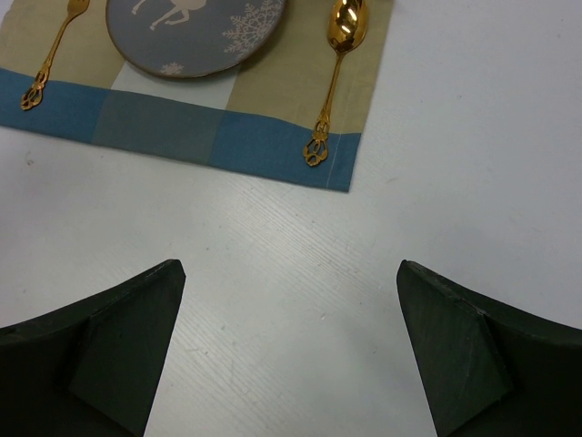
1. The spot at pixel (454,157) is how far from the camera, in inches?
The camera is 13.9 in from the spot at pixel (454,157).
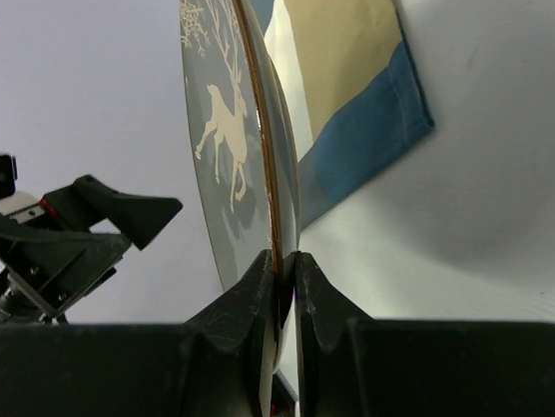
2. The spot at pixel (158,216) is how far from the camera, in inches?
The camera is 15.6 in from the spot at pixel (158,216).
